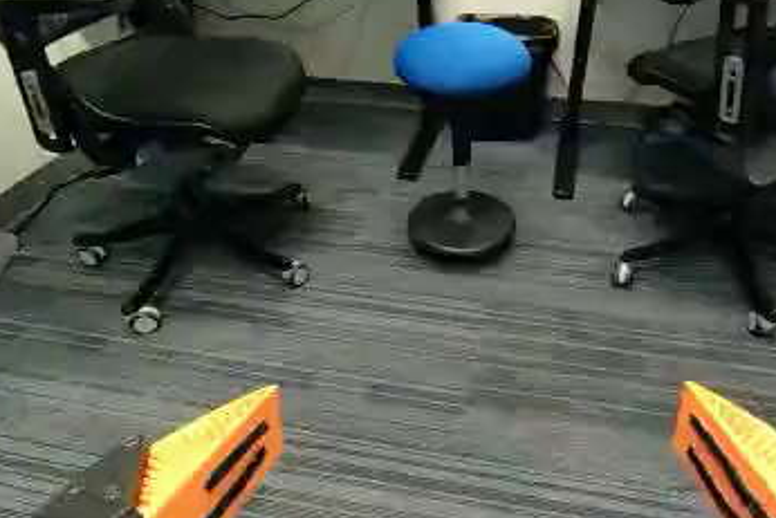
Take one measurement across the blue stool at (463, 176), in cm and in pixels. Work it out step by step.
Actual size ≈ 59.8 cm
Endpoints: (463, 23), (463, 261)
Size in pixels = 261 - 23 = 238 px
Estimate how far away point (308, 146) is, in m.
2.055
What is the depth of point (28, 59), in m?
0.943
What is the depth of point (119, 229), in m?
1.524
